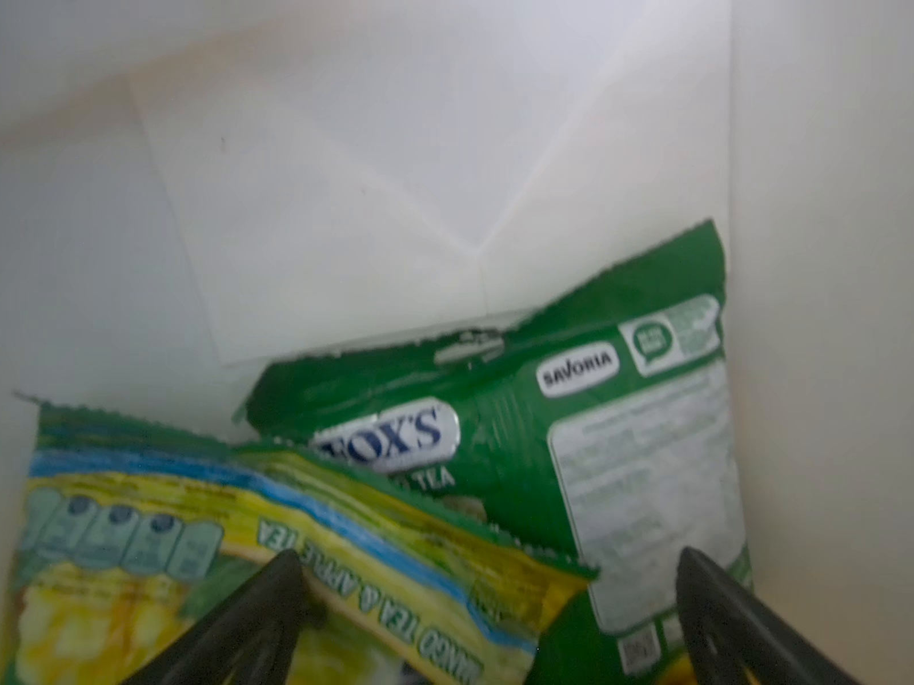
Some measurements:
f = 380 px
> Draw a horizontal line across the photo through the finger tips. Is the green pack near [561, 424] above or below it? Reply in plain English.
The green pack near [561, 424] appears above the finger tips in the photo.
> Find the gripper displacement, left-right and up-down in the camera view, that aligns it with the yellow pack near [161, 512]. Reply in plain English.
2.9 inches to the left and 0.7 inches up in the gripper's frame.
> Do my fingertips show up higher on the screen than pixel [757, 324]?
No.
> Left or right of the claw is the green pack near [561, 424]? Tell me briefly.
right
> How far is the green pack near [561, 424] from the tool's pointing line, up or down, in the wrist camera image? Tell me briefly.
Approximately 1.0 inches up.
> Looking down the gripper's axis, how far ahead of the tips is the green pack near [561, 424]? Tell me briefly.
0.8 inches forward.
